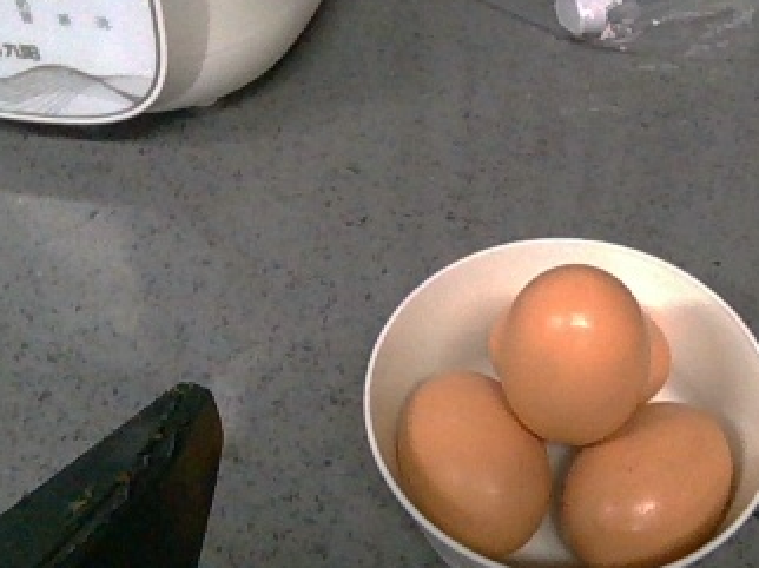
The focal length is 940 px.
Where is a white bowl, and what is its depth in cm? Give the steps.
Pixel: (439, 328)
Endpoints: (422, 528), (722, 300)
Size in pixels = √((722 − 422)² + (528 − 300)²) = 377 px
Actual size ≈ 11.4 cm
Depth = focal length × actual size / size in pixels = 940 × 11.4 / 377 = 28.4 cm
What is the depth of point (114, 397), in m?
0.315
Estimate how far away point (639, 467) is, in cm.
25.4
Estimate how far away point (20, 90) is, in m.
0.377
